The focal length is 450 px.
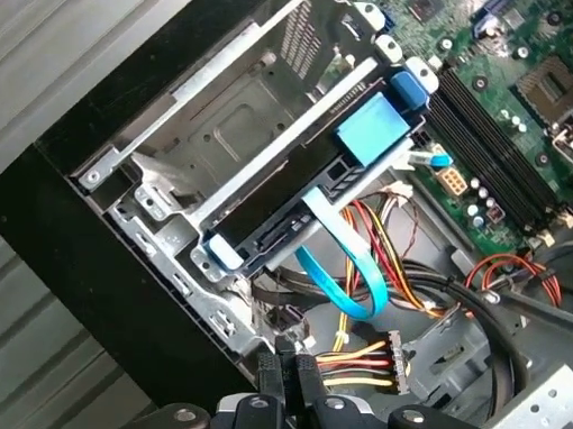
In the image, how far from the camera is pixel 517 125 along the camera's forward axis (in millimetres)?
337

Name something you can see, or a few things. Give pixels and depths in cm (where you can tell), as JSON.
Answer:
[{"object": "light-blue flat cable", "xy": [362, 259]}, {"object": "disk", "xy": [317, 178], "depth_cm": 19.6}]

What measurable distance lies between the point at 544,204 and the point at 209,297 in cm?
27.9

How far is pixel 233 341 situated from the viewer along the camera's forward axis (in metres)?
0.181

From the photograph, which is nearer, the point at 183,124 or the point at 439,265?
the point at 183,124

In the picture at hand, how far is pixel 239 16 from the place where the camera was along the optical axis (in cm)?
16.9

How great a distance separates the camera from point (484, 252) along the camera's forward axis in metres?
0.348

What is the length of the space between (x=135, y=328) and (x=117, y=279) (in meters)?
0.021

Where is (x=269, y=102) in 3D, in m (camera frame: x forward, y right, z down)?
(0.341, -0.014, -0.086)

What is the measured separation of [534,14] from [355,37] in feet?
0.708

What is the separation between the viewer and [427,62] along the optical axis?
32.2 centimetres

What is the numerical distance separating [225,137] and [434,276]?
7.14 inches

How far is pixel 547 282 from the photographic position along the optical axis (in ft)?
1.020

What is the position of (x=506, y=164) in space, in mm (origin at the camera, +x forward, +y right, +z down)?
(338, 163, -37)

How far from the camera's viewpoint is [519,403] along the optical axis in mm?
200

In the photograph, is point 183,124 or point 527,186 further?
point 527,186

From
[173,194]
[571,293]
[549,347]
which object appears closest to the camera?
[173,194]

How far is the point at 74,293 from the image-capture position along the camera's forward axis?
170mm
